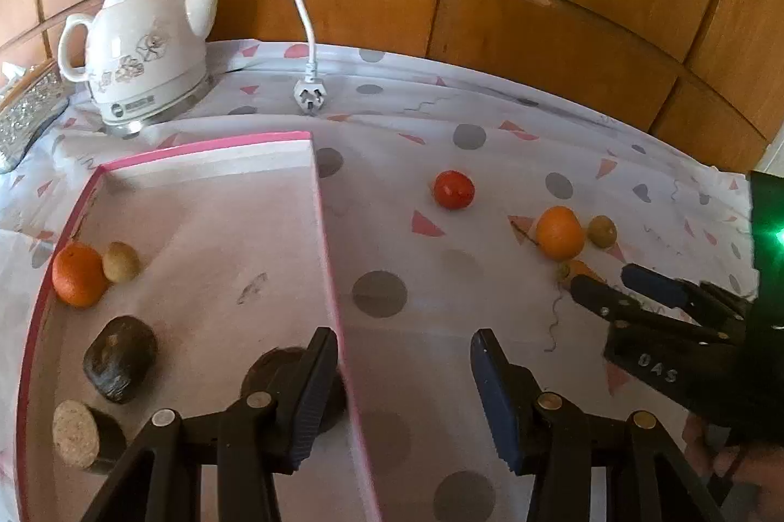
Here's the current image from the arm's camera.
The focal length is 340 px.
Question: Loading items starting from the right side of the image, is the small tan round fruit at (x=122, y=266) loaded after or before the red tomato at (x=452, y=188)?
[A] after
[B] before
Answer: [A]

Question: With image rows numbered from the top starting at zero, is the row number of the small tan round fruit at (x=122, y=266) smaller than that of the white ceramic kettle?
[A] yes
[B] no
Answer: [B]

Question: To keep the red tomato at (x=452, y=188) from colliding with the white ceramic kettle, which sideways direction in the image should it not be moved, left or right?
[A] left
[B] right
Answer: [A]

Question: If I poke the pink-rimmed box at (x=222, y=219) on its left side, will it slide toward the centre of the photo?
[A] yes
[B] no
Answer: [A]

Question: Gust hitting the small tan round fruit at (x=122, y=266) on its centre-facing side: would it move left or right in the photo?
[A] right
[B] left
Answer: [B]

